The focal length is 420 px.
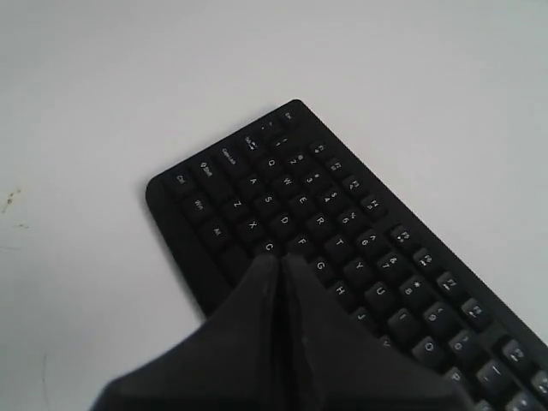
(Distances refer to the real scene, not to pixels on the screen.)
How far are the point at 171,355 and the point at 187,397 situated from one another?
16 millimetres

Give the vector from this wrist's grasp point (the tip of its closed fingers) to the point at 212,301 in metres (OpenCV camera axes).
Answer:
(-0.038, 0.035, 0.137)

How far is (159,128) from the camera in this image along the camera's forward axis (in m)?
0.34

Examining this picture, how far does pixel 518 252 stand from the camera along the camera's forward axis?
294 mm

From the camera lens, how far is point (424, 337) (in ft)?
0.79

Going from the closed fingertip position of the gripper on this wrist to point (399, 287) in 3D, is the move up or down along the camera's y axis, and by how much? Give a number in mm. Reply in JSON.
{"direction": "down", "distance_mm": 25}

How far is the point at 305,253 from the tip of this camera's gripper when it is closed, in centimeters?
14.7

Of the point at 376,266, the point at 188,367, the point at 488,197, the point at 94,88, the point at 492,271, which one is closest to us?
the point at 188,367

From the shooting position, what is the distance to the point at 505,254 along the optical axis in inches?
11.52

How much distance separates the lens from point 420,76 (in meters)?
0.38

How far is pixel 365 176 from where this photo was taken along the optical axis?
29.8cm

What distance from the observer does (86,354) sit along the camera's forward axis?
25.4cm

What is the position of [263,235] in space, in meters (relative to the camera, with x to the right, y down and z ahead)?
(-0.007, 0.030, 0.273)

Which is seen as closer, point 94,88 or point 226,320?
point 226,320

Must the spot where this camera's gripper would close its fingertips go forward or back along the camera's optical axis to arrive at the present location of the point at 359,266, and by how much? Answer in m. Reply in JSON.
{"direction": "forward", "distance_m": 0.141}

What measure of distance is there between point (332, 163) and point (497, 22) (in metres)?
0.26

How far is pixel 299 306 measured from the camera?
3.35 inches

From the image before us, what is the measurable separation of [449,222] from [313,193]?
4.00 inches

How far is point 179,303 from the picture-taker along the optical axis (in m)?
0.27

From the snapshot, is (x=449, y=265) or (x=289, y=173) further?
(x=289, y=173)

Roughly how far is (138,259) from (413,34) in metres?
0.33

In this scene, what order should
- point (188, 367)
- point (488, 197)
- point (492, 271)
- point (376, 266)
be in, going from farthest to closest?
point (488, 197) > point (492, 271) > point (376, 266) > point (188, 367)

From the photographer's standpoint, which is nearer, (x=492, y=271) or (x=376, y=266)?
(x=376, y=266)

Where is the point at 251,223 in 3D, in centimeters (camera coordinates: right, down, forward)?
(-1.5, 2.3, 27.7)

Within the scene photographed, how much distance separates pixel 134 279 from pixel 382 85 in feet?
0.85

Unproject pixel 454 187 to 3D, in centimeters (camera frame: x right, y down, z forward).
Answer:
(13.7, -0.2, 32.1)

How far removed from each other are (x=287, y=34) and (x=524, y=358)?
32.4 centimetres
